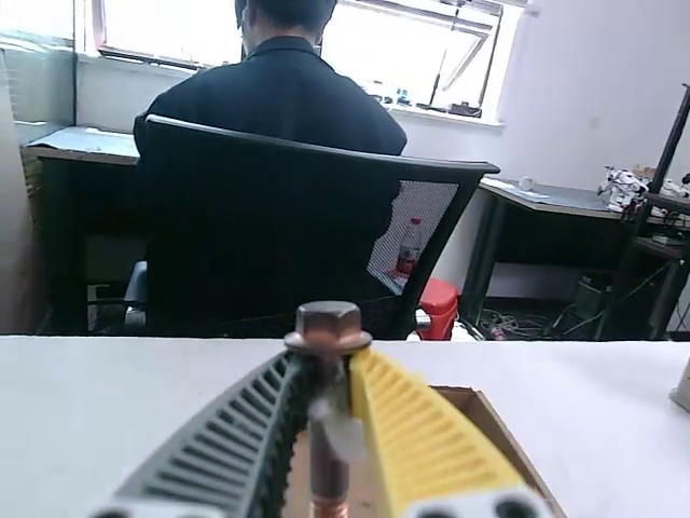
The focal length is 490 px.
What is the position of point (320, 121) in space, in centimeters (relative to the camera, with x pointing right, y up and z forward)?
(-4.0, 21.6, 75.9)

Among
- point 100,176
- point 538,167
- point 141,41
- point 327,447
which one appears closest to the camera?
point 327,447

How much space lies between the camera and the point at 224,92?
72.9cm

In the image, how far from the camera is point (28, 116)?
4.975 feet

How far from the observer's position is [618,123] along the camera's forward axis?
7.915 feet

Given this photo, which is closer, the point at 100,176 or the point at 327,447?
the point at 327,447

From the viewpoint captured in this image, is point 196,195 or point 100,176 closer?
point 196,195

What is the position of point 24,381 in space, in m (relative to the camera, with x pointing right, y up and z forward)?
(-0.269, -0.101, 0.408)

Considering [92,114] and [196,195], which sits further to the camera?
[92,114]

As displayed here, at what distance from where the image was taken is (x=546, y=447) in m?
0.409

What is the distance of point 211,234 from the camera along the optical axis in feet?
2.367

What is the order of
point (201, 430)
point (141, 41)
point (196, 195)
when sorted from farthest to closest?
1. point (141, 41)
2. point (196, 195)
3. point (201, 430)

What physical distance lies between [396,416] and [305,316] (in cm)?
3.5

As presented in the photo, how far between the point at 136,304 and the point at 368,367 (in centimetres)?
78.1

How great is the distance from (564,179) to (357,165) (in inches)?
82.64

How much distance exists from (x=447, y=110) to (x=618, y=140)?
0.879 m

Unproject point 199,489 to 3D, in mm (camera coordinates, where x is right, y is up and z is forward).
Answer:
(-24, -37, 80)

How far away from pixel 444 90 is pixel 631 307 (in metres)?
1.250

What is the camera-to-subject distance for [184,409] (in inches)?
15.67

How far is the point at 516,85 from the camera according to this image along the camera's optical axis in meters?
2.322

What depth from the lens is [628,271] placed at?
6.295 ft

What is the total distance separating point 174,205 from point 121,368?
0.318 metres

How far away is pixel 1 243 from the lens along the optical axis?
46.09 inches
